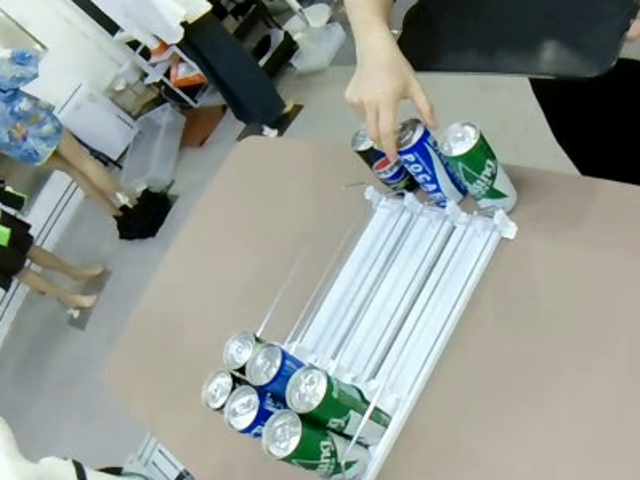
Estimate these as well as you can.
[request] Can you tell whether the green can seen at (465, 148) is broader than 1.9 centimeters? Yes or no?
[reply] Yes.
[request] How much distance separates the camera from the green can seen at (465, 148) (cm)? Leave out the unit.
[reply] 63.3
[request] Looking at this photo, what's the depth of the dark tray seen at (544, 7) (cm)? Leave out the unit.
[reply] 59.4
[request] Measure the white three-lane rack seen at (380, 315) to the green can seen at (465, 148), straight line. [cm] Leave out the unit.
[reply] 24.4
